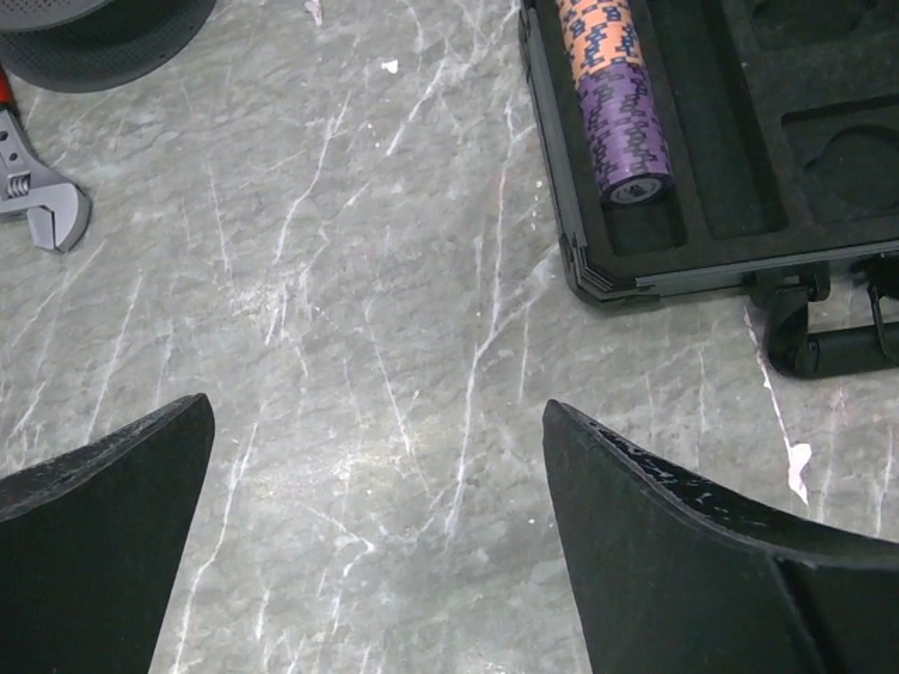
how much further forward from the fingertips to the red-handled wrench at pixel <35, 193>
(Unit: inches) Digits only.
10.2
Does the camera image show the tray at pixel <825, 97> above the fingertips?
yes
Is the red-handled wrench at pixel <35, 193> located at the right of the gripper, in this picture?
no
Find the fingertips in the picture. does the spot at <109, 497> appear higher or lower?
lower
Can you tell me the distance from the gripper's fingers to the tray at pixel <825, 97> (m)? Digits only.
0.333
